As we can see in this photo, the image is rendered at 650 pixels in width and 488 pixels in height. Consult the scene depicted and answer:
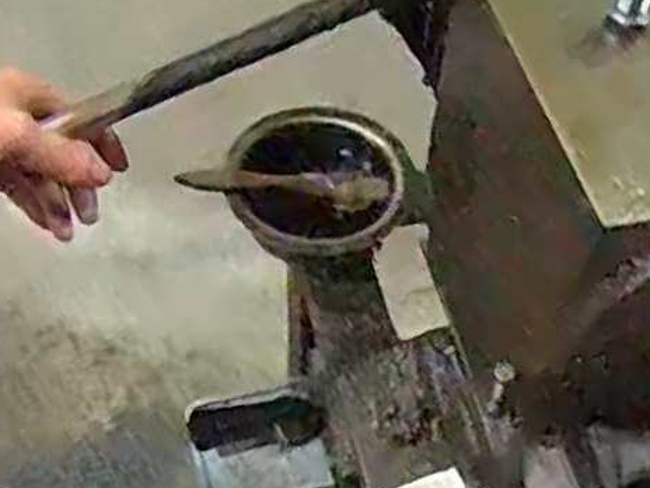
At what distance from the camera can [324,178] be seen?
0.71 meters

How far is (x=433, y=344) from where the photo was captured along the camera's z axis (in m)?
0.66

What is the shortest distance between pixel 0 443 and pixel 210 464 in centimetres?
93.8

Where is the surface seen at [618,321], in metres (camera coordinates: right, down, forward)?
(0.142, 0.038, 0.486)

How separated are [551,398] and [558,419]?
0.43 inches

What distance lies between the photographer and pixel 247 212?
0.69 m

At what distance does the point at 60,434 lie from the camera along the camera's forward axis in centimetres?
144.7

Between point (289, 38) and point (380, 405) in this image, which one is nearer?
point (289, 38)

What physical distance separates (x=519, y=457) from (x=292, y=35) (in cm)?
25.7

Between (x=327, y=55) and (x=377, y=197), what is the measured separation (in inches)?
37.97

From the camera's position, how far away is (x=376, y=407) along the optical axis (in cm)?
66.2

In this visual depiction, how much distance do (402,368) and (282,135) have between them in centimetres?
18.8

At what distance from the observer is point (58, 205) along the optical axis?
1.795 ft

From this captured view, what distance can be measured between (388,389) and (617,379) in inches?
7.79

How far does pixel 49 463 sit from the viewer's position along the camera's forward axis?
1394 millimetres

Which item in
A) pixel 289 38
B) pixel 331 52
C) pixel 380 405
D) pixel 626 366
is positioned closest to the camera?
pixel 626 366

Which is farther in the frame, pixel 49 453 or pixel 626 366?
pixel 49 453

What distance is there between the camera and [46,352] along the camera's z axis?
61.07 inches

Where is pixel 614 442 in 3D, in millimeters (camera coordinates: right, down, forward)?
(150, 104, 518)

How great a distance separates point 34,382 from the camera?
4.877ft

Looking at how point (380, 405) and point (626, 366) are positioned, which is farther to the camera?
point (380, 405)

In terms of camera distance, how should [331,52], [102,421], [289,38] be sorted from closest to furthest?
[289,38]
[102,421]
[331,52]

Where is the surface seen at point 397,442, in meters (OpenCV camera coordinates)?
(0.048, 0.132, 0.655)
